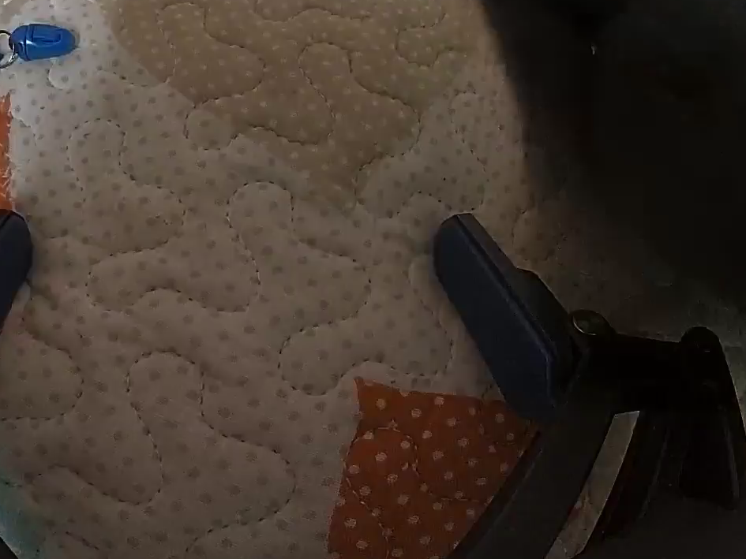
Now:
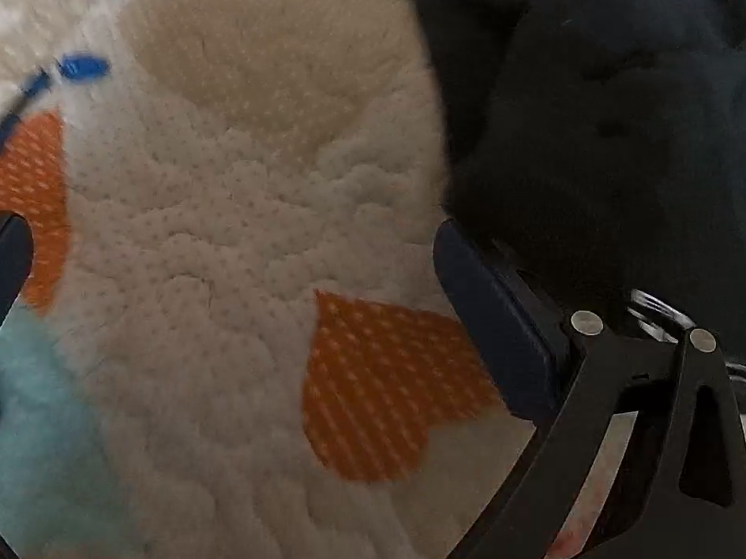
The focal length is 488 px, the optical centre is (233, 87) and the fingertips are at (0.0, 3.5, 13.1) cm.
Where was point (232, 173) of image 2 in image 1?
[240, 203]
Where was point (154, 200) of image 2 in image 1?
[128, 239]
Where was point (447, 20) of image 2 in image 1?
[518, 9]
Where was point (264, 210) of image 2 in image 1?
[286, 260]
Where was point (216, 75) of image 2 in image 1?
[221, 57]
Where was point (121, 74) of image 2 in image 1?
[93, 52]
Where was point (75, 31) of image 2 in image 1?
out of view
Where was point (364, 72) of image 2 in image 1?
[419, 65]
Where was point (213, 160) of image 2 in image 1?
[214, 182]
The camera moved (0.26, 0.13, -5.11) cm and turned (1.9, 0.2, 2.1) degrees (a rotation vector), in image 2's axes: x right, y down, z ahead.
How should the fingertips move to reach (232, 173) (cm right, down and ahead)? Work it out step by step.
Same point in image 1: (240, 203)
Lens distortion: small
With the camera's turn undone = (240, 203) rotated by (-1.9, -0.2, -2.1) degrees = (243, 220)
Disparity in y = 220 − 173 = 47 px
Pixels from centre = 220 − 87 = 133 px
Depth = (focal length × move down − pixels from centre × move ahead) / disparity = (488 × 0.13 − 133 × (-5.11)) / 47 = (63.44 − (-679.63)) / 47 = 743.07 / 47 = 15.8 cm
Right of the camera = (x − centre x) × depth / focal length = (232 − 233) × 15.8 / 488 = 0.0 cm
Down from the camera = (y − centre y) × depth / focal length = (173 − 87) × 15.8 / 488 = 2.8 cm
Offset = (right, down, depth) − fingertips = (0.0, 2.8, 15.8) − (0.0, 3.5, 13.1) = (0.0, -0.7, 2.7) cm
Between the fingers? no
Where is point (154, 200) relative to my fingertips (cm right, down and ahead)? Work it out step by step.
Same point in image 1: (128, 239)
Lens distortion: small
With the camera's turn undone = (128, 239) rotated by (-1.9, -0.2, -2.1) degrees = (131, 261)
Disparity in y = 261 − 200 = 61 px
Pixels from centre = 261 − 87 = 174 px
Depth = (focal length × move down − pixels from centre × move ahead) / disparity = (488 × 0.13 − 174 × (-5.11)) / 61 = (63.44 − (-889.14)) / 61 = 952.58 / 61 = 15.6 cm
Right of the camera = (x − centre x) × depth / focal length = (154 − 233) × 15.6 / 488 = -2.5 cm
Down from the camera = (y − centre y) × depth / focal length = (200 − 87) × 15.6 / 488 = 3.6 cm
Offset = (right, down, depth) − fingertips = (-2.5, 3.6, 15.6) − (0.0, 3.5, 13.1) = (-2.5, 0.1, 2.5) cm
Between the fingers? no
